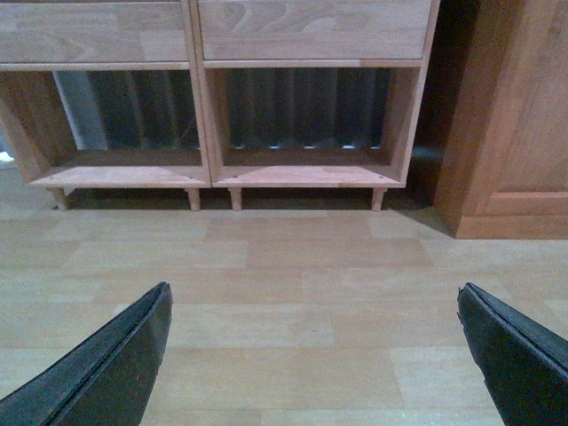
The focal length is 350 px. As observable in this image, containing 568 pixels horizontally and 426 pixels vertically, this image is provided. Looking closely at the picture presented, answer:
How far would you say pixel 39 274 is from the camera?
0.89 m

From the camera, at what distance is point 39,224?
107.9 centimetres

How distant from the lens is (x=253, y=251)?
97.3 centimetres

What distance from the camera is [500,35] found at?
0.81 meters

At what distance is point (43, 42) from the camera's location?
937 mm

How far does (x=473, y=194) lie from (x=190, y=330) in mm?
810

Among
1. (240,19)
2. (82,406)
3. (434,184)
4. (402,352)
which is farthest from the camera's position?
(434,184)

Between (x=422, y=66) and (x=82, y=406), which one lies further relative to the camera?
(x=422, y=66)

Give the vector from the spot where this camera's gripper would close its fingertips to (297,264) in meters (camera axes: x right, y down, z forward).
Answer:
(0.027, 0.100, 0.830)

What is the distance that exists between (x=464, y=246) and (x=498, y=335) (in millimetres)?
1016

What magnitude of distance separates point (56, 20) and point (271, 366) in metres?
1.00

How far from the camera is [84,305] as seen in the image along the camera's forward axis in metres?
0.81

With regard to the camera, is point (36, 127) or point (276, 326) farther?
point (36, 127)

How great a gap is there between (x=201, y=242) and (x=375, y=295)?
49.5 centimetres

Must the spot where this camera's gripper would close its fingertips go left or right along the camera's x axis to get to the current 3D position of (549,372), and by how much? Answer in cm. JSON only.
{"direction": "right", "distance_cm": 4.5}

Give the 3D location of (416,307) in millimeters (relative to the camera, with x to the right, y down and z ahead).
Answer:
(302, 206, 802)

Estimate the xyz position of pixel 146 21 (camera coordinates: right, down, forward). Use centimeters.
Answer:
(-35.6, -50.7, 90.7)

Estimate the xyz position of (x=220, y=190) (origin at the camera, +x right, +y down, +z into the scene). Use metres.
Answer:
(-0.229, -0.097, 1.274)

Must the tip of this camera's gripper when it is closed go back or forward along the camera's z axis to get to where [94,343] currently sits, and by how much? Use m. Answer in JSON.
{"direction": "back", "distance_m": 0.026}

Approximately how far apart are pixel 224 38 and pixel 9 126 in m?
0.71

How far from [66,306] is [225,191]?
0.62 m

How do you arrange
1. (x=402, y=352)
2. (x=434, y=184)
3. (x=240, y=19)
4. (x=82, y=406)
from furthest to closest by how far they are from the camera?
(x=434, y=184), (x=240, y=19), (x=402, y=352), (x=82, y=406)

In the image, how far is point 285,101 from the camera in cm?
135.1

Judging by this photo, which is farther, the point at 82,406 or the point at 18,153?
the point at 18,153

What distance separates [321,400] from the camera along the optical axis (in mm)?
619

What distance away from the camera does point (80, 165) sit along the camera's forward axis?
1.26 meters

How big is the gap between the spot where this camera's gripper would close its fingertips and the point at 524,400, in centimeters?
5.4
